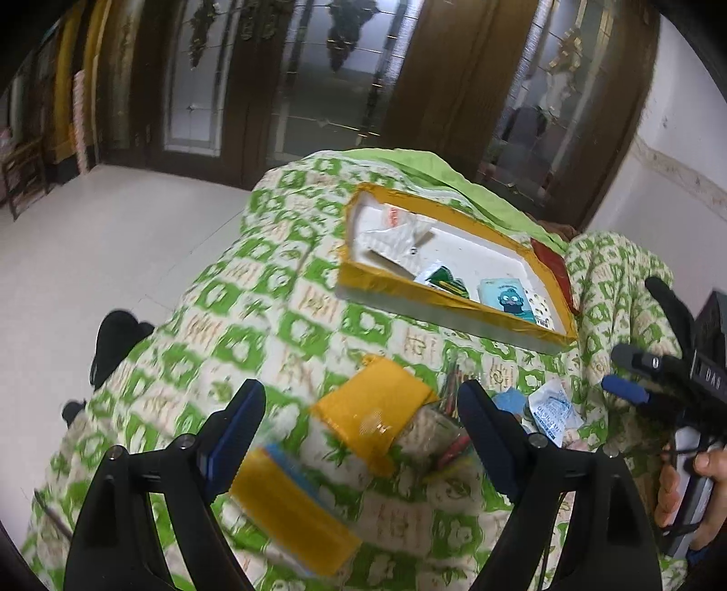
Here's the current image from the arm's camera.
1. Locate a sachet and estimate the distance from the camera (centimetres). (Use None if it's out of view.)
(552, 412), 20.9 cm
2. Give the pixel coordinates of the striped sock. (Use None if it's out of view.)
None
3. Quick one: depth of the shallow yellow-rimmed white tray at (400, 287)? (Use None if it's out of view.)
It's about 23.3 cm away.
